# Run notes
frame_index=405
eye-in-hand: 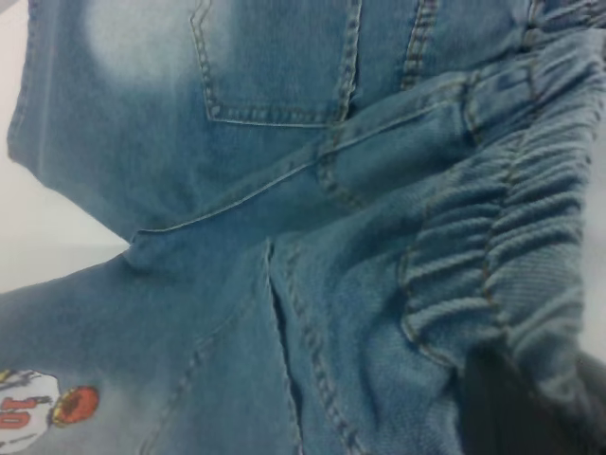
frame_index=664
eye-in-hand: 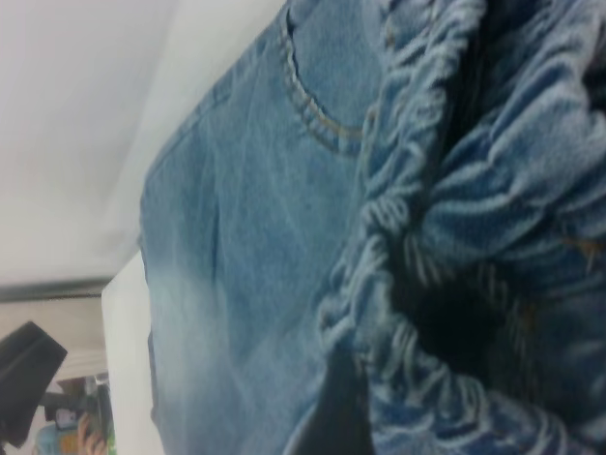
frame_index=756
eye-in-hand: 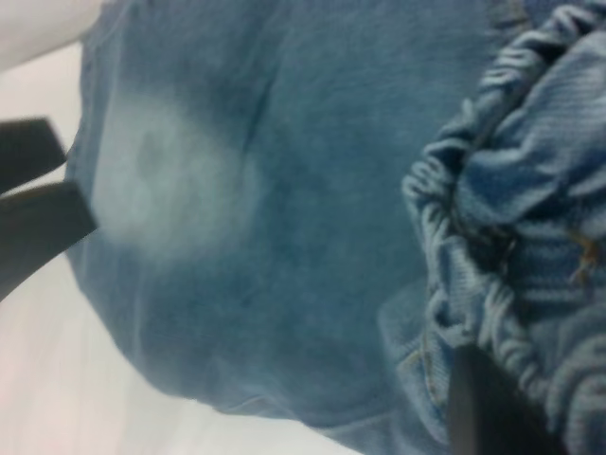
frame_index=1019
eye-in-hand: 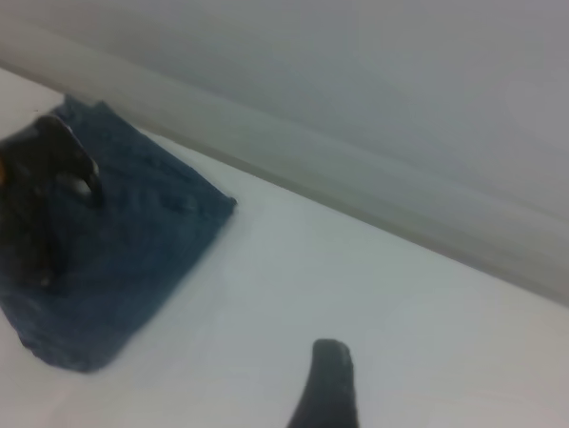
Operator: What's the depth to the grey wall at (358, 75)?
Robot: 59.7 centimetres
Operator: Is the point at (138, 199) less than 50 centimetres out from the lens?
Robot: no
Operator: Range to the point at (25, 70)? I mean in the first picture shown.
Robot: 53.1 centimetres
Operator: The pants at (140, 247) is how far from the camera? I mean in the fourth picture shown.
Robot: 63.2 centimetres
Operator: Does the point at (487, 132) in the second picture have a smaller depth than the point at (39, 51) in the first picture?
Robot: yes
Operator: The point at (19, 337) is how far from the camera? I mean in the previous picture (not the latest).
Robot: 65.5 centimetres
